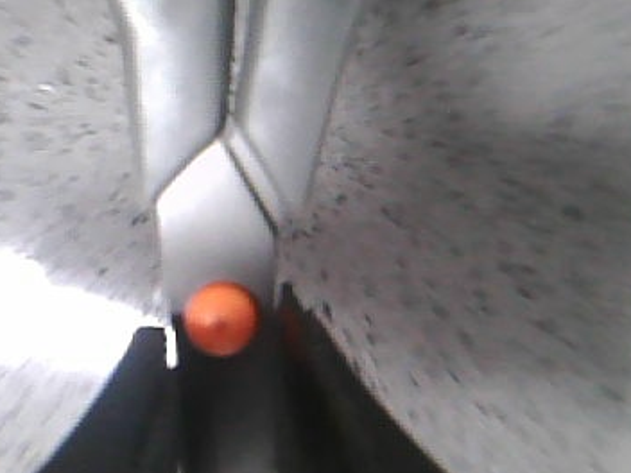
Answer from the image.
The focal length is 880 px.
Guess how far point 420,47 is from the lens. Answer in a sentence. Its depth is about 204 millimetres.
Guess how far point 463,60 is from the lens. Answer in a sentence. Its depth is about 205 millimetres.
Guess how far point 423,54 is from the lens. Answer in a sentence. Its depth is about 204 millimetres.
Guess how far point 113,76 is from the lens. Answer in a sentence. Its depth is about 198 millimetres.
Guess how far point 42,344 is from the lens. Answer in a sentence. Its depth is about 206 millimetres.
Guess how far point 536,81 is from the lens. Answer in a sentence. Its depth is about 208 millimetres.
